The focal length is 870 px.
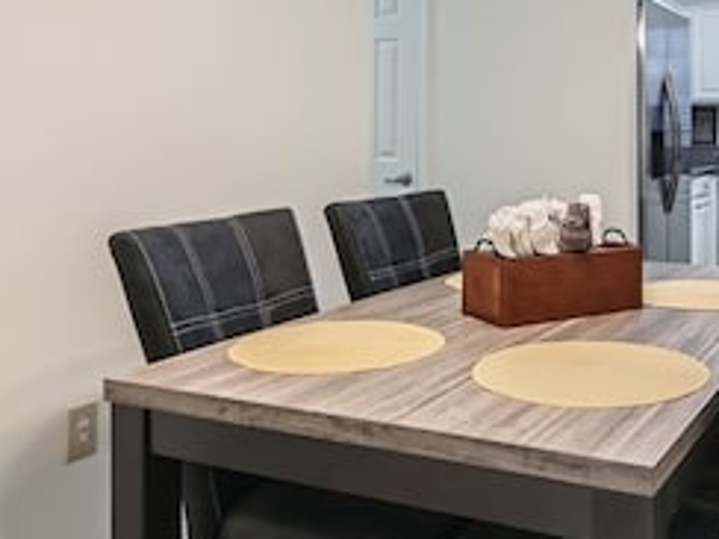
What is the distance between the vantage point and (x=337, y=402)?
126 cm

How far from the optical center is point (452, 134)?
3926 millimetres

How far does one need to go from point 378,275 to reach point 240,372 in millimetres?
854

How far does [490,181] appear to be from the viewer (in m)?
3.83

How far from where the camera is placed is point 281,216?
2.03m

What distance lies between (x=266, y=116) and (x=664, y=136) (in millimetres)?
2164

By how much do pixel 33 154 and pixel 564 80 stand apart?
2.25m

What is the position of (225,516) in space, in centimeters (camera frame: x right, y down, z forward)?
(-21, 41, 164)

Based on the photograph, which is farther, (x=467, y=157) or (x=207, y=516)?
(x=467, y=157)

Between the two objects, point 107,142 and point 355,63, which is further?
point 355,63

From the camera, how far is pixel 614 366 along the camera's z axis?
1.33 m

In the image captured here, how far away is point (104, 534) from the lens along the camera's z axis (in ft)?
7.70

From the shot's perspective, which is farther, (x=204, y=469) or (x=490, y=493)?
(x=204, y=469)

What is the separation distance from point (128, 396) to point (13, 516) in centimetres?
86

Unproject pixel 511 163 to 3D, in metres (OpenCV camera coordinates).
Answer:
(0.67, -0.47, 3.77)

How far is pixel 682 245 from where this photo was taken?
439 cm

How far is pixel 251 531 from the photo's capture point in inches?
62.0

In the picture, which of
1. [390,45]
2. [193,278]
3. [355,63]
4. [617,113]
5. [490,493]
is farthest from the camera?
[390,45]

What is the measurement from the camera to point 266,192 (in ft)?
8.64

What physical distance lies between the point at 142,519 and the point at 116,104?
107 cm

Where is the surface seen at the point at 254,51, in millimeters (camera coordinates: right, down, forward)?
(-283, -626, 2535)

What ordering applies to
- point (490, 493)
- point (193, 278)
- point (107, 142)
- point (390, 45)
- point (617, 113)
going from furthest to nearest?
point (390, 45)
point (617, 113)
point (107, 142)
point (193, 278)
point (490, 493)

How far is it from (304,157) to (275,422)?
1.57 meters
